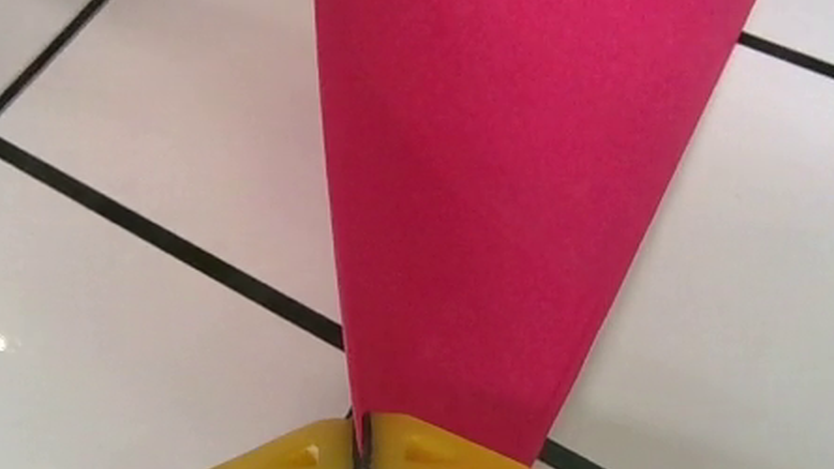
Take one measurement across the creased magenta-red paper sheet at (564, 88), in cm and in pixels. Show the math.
Physical size ≈ 8.2 cm
Edge pixels: (323, 105), (716, 78)
Size in pixels = √((716 − 323)² + (105 − 78)²) = 394 px
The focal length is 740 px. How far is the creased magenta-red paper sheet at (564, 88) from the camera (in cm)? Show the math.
Distance from the camera = focal length × physical size / size in pixels = 740 × 8.2 / 394 = 15.4 cm
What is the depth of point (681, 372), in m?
0.126
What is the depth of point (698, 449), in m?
0.119
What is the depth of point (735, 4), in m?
0.162
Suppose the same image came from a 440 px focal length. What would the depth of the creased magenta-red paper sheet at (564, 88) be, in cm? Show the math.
Distance from the camera = focal length × physical size / size in pixels = 440 × 8.2 / 394 = 9.2 cm
